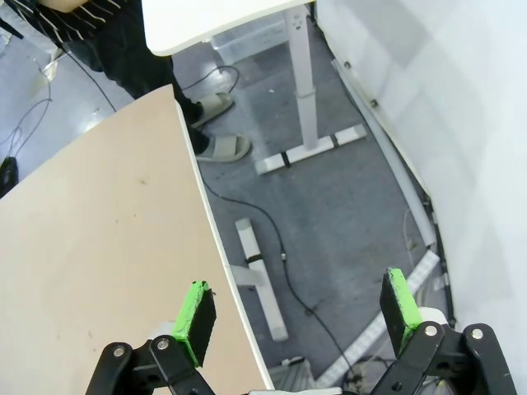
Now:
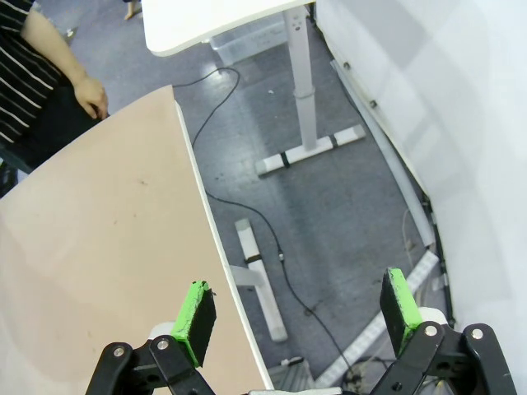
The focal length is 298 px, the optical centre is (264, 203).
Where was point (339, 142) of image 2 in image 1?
[340, 142]
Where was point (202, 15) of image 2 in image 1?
[202, 14]
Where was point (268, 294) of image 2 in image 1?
[269, 293]
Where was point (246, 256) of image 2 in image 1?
[247, 255]
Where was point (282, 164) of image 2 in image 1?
[282, 164]
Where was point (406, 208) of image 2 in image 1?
[407, 207]
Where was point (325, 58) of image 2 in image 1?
[326, 58]
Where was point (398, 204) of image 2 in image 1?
[400, 203]
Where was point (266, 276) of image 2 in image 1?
[267, 275]
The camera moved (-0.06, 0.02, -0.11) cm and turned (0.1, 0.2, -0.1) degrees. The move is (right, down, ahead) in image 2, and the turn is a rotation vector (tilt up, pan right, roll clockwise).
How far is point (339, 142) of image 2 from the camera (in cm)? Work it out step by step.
Match in image 1: (340, 142)
Lens distortion: small
Without the rotation = (340, 142) rotated by (-0.1, -0.2, 0.1) degrees = (339, 143)
Shift in y = 143 - 142 = 1 px, too small to triangulate
Depth ≈ 124.1 cm
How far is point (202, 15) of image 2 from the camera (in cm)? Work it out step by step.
Match in image 1: (202, 14)
Lens distortion: too large to triangulate
Depth ≈ 44.6 cm
